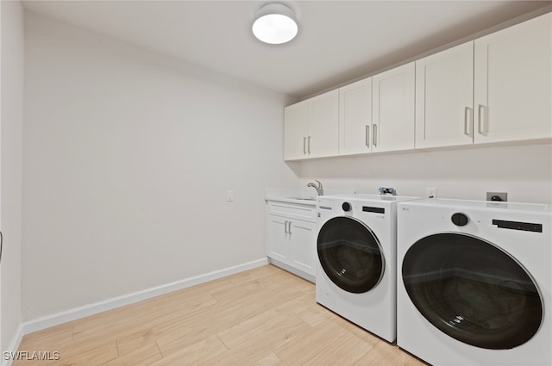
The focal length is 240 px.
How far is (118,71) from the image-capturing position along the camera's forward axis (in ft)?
6.75

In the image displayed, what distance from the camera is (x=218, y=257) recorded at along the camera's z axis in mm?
2672

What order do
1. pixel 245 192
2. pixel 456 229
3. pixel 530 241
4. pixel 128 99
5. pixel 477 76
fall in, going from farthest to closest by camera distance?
pixel 245 192
pixel 128 99
pixel 477 76
pixel 456 229
pixel 530 241

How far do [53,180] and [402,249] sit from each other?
2.51 metres

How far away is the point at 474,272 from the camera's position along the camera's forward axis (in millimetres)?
1262

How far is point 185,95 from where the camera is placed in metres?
2.42

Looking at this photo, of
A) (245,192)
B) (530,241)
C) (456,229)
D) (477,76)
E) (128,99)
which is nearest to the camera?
(530,241)

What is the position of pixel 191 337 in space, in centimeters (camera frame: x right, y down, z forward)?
(-59, 107, 169)

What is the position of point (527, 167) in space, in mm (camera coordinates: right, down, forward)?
(1767, -109, 1704)

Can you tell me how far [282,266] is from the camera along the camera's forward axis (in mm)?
2914

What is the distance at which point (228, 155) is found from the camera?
2730 mm

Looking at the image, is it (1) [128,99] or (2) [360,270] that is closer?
(2) [360,270]

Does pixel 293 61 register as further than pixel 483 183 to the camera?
Yes

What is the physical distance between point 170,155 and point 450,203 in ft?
7.55

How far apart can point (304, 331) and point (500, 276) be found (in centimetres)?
121

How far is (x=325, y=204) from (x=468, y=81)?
1338mm

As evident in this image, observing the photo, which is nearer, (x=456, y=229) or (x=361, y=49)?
(x=456, y=229)

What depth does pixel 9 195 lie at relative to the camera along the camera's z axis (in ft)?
4.71

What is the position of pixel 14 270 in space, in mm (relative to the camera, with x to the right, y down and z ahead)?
(-1674, 563, 1551)

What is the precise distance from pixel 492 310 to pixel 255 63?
8.30 ft

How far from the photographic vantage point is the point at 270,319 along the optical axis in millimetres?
1882

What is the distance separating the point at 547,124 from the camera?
1.41m

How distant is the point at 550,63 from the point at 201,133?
2627 mm
